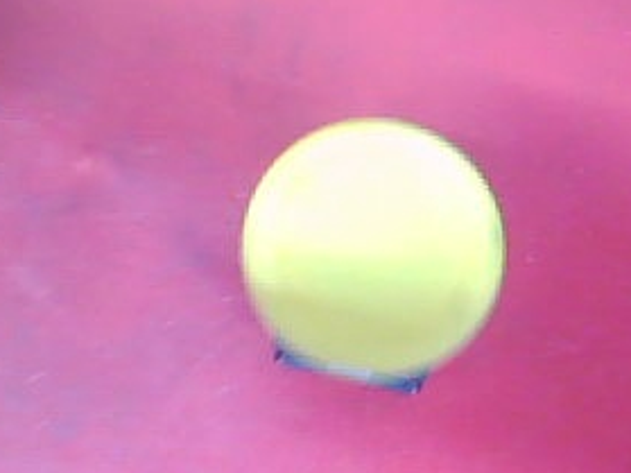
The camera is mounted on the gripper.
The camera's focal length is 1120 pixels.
Operator: Find the distance between the spot at x=148, y=408 and the spot at x=274, y=453. (Unit: centimetres) Use a full sentence.
Robot: The direct distance between the spot at x=148, y=408 and the spot at x=274, y=453 works out to 2.8 centimetres.
Operator: Find the distance between the spot at x=200, y=460 and the spot at x=394, y=320. (Unit: centimetres) Use a full sentence.
Robot: The direct distance between the spot at x=200, y=460 and the spot at x=394, y=320 works out to 8.4 centimetres.
Operator: Find the distance between the spot at x=331, y=231 and the spot at x=168, y=261. (Unit: centimetres) Use a full sentence.
Robot: The direct distance between the spot at x=331, y=231 and the spot at x=168, y=261 works out to 8.3 centimetres.
Operator: Estimate depth: the spot at x=200, y=460. (Unit: centimetres) Use a full sentence.
Robot: From the viewpoint of this photo, the spot at x=200, y=460 is 23.6 centimetres away.
Operator: Order the spot at x=274, y=453 and the spot at x=331, y=231 by distance to the camera: which is closest? Use a full sentence.
Robot: Of the spot at x=274, y=453 and the spot at x=331, y=231, the camera is closer to the spot at x=331, y=231.
Operator: distance from camera to the spot at x=168, y=261 in centimetres? Tell me briefly.
Robot: The depth of the spot at x=168, y=261 is 24.3 centimetres.
Operator: How far away does the spot at x=26, y=130 sit from the point where this was shot in centimetres? Use a full sentence.
Robot: The camera is separated from the spot at x=26, y=130 by 24.9 centimetres.
Operator: Which object, the spot at x=394, y=320 or the spot at x=148, y=408, has more distance to the camera? Use a full sentence.
Robot: Of the spot at x=394, y=320 and the spot at x=148, y=408, the one farther from the camera is the spot at x=148, y=408.
